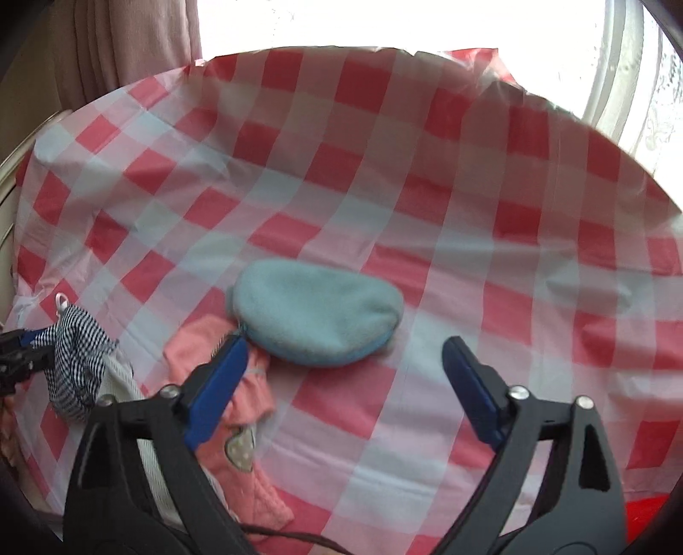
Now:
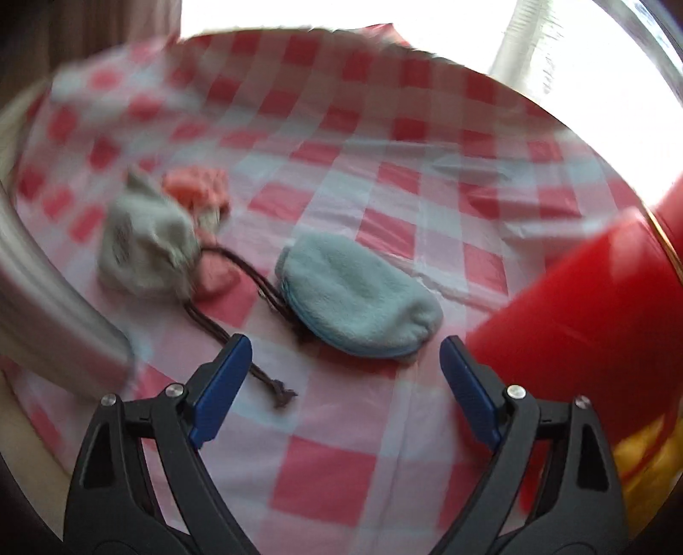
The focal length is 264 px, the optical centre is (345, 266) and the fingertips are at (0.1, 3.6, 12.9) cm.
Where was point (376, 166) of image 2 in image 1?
[480, 285]
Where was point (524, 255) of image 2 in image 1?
[625, 417]
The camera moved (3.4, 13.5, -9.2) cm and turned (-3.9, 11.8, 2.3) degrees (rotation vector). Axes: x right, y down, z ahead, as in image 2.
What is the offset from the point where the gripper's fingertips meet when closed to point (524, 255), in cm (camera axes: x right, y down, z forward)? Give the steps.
Match in image 1: (625, 417)
Lens distortion: too large to triangulate
Depth ≈ 25.3 cm
Right of the camera ≈ 20.8 cm
Down from the camera ≈ -1.3 cm
Offset = (right, down, depth) - fingertips = (20.8, -1.3, 25.3) - (0.1, 3.6, 12.9) = (20.7, -4.9, 12.4) cm
Between the fingers? no
